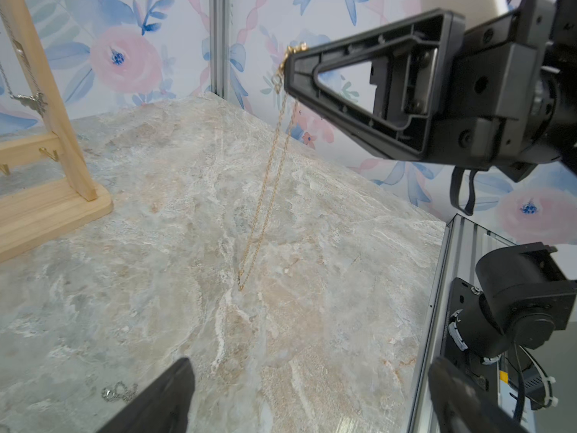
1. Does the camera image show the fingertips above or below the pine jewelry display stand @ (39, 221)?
The fingertips appear below the pine jewelry display stand @ (39, 221) in the camera image.
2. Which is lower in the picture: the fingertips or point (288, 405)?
In the picture, point (288, 405) appears lower than the fingertips.
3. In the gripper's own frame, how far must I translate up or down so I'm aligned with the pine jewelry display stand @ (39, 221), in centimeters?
Move 5.4 centimeters down.
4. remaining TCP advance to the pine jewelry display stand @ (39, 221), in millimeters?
Close to 218 millimeters.
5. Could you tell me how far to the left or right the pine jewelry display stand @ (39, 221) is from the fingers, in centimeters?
Probably 33.6 centimeters left.
